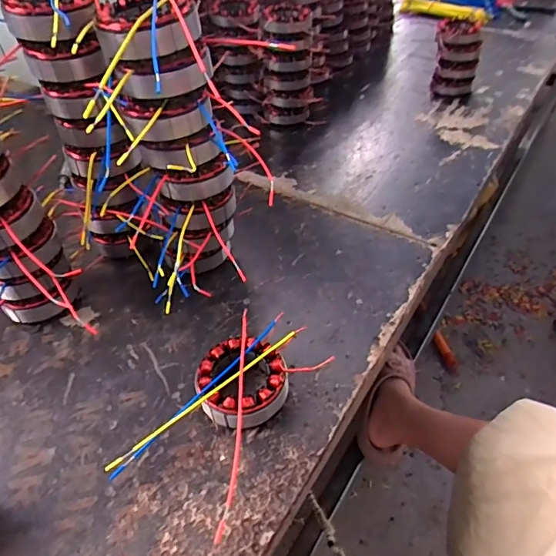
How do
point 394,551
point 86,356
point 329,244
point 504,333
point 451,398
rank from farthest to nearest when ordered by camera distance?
point 504,333
point 451,398
point 394,551
point 329,244
point 86,356

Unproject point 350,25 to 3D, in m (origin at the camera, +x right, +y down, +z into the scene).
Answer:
(0.165, -0.576, 1.036)

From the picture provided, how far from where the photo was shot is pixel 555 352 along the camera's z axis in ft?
3.576

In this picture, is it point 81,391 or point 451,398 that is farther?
point 451,398

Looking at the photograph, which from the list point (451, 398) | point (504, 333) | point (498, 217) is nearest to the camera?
point (451, 398)

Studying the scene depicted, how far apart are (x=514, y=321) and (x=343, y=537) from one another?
2.247 feet

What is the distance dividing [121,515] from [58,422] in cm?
12.0

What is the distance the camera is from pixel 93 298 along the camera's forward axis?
22.34 inches

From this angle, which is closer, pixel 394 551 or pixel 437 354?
pixel 394 551

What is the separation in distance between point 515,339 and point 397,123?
0.626 meters

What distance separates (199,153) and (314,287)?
21.2cm

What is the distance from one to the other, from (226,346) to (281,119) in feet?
1.874

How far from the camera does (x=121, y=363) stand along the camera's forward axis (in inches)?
19.38

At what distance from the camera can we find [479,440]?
599 mm

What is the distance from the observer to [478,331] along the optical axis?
1149 mm

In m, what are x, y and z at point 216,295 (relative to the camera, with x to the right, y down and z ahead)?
(-0.075, 0.021, 0.556)

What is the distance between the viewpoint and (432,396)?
3.404 feet

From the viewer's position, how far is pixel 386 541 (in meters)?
0.843

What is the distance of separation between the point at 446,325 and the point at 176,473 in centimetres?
91.9

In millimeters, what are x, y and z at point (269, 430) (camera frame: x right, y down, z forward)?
(-8, 144, 427)

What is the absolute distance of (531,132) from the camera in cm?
153.2

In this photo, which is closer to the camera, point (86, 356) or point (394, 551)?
point (86, 356)

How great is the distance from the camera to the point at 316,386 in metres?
0.459
